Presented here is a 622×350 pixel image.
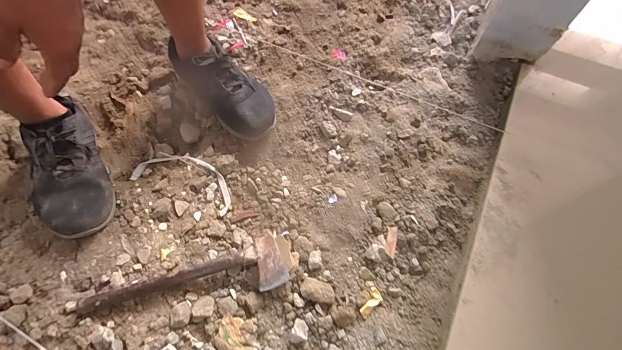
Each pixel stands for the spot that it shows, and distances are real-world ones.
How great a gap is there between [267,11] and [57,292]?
2.280 feet

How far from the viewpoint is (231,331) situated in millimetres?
425

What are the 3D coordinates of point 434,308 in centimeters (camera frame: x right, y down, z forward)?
(18.0, 19.5, 45.7)

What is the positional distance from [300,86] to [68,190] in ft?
1.45

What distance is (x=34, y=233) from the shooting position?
1.626 feet

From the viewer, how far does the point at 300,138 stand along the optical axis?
591 mm

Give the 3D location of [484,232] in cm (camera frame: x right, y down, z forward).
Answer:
(25.5, 8.5, 46.2)

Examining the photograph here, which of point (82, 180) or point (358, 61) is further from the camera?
point (358, 61)

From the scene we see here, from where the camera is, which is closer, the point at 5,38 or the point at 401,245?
the point at 5,38

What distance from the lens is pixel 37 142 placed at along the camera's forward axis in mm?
461

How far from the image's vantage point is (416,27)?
73.5 cm

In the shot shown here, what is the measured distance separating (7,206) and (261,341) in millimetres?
471

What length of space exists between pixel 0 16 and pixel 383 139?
1.709 ft

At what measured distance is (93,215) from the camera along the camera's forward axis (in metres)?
0.48

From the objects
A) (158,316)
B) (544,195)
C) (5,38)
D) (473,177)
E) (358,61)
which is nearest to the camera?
(5,38)

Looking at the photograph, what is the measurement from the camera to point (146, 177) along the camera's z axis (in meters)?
0.56

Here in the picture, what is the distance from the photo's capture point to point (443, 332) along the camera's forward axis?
0.43m

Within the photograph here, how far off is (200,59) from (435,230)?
1.621 ft

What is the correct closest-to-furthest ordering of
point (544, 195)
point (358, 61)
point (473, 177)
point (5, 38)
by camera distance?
point (5, 38)
point (544, 195)
point (473, 177)
point (358, 61)

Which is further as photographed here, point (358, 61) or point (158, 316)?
point (358, 61)

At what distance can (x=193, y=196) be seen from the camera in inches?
21.05

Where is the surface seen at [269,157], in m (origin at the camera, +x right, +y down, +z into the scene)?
(-0.076, -0.031, 0.575)

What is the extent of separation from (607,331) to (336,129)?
0.82 m
